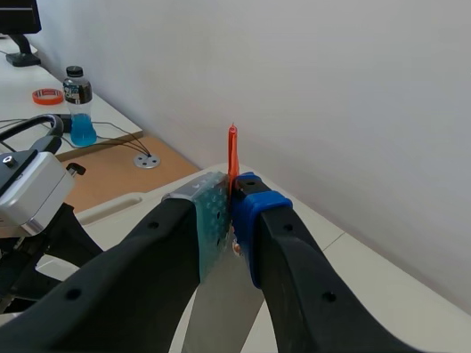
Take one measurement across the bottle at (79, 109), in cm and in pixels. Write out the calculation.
Actual size: about 23.1 cm
Edge pixels: (74, 66), (85, 146)
Size in the image = sqrt((85 - 74)^2 + (146 - 66)^2) = 81 px
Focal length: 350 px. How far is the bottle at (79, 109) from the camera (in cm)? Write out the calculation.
Depth = focal length * actual size / size in the image = 350 * 23.1 / 81 = 99.8 cm
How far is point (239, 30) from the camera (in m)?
0.768
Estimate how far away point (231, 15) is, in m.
0.768
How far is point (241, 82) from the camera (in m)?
0.820
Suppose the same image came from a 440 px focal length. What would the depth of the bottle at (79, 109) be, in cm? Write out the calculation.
Depth = focal length * actual size / size in the image = 440 * 23.1 / 81 = 125.5 cm
